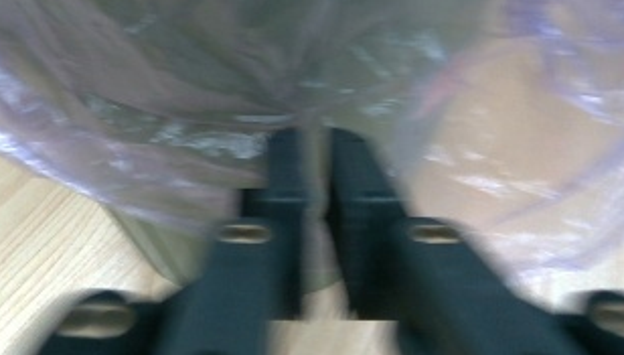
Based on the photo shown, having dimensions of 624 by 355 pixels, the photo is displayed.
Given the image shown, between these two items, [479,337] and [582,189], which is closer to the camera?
[479,337]

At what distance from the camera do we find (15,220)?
0.753ft

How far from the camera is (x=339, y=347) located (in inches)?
7.48

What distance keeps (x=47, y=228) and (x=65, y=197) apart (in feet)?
0.068

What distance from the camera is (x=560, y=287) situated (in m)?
0.209

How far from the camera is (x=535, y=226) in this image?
0.226m

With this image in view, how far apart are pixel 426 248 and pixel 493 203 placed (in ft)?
0.565

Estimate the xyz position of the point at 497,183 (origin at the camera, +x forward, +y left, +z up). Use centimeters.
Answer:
(22.7, -9.2, -0.3)

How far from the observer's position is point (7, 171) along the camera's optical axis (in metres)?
0.252

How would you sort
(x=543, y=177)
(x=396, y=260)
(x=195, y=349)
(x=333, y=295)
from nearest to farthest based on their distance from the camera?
(x=195, y=349)
(x=396, y=260)
(x=333, y=295)
(x=543, y=177)

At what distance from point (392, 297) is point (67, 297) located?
0.184 meters

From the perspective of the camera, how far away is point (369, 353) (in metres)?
0.189

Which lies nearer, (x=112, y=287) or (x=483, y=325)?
(x=483, y=325)

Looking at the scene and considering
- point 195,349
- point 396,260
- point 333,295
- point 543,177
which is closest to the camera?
point 195,349

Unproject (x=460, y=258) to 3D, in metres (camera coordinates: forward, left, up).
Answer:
(0.067, -0.022, -0.012)

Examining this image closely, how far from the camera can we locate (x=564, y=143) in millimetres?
238

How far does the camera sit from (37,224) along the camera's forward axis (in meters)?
0.228

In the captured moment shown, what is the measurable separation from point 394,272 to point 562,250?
0.180 metres

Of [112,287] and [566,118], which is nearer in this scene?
[112,287]

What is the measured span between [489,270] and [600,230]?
19.9cm

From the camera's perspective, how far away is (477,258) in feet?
0.220

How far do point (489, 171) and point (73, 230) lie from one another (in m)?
0.216

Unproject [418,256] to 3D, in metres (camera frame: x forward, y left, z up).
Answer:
(0.068, -0.016, -0.012)
